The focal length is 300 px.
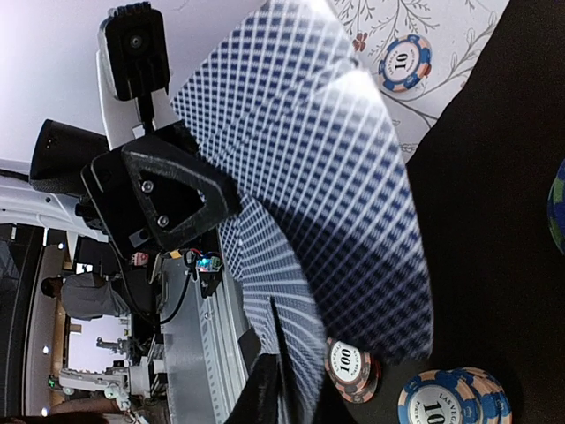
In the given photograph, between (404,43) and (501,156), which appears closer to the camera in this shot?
(501,156)

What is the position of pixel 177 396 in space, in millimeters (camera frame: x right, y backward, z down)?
(-232, -543, 404)

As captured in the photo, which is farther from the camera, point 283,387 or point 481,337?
point 481,337

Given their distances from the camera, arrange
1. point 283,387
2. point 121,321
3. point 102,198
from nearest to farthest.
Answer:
point 283,387 < point 102,198 < point 121,321

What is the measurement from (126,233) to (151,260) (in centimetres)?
71.6

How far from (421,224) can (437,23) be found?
0.390ft

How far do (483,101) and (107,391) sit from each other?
116.8cm

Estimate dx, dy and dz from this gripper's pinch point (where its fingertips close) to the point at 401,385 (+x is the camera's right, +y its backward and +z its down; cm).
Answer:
(5.9, -3.5, 3.8)

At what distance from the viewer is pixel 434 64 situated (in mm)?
140

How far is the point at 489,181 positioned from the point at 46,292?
122.93 inches

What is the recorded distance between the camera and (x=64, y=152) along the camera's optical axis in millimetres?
183

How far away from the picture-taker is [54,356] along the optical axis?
3.034 meters

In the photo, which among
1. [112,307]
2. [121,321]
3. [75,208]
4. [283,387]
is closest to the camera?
[283,387]

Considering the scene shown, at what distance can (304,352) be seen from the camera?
7.7 centimetres

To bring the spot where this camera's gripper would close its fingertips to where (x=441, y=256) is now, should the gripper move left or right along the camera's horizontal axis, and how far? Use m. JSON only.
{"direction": "right", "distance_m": 0.072}

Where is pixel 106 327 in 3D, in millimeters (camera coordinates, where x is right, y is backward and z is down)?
(-2054, -2877, 1344)

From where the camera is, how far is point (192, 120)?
113 millimetres

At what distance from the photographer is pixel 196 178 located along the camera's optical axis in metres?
0.122

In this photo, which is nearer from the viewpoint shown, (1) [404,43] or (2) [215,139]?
(2) [215,139]

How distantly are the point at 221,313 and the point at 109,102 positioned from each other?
0.942 feet

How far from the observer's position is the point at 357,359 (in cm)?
14.8

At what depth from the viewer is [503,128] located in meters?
0.103

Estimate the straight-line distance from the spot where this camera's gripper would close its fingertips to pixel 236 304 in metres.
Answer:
0.246

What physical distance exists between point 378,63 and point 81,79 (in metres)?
0.492

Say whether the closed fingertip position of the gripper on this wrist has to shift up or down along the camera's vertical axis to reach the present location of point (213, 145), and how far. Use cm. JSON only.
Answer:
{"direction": "up", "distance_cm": 7.8}

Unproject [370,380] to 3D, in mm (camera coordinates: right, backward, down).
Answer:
(47, -142, 92)

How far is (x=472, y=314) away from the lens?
4.19 inches
